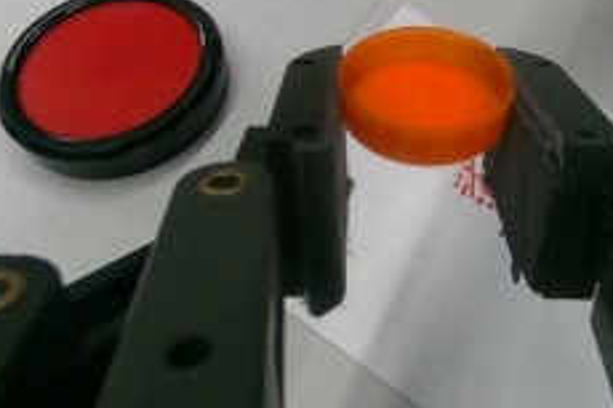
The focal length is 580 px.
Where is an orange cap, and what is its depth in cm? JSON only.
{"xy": [427, 94], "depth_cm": 8.5}
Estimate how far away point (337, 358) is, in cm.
14.4
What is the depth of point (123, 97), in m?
0.172
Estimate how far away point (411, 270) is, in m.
0.155
